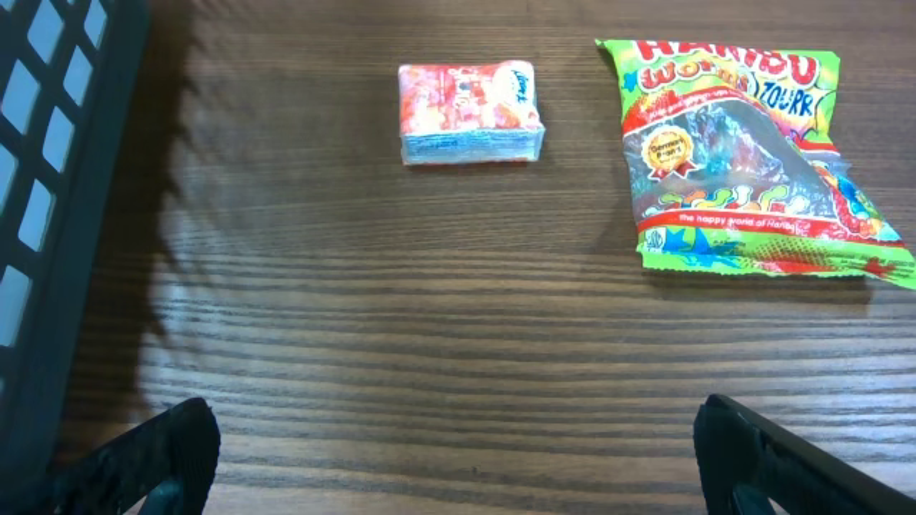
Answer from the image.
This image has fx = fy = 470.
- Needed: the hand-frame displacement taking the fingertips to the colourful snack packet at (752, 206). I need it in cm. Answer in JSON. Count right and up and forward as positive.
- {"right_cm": 13.3, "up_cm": 0.1, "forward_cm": 12.9}
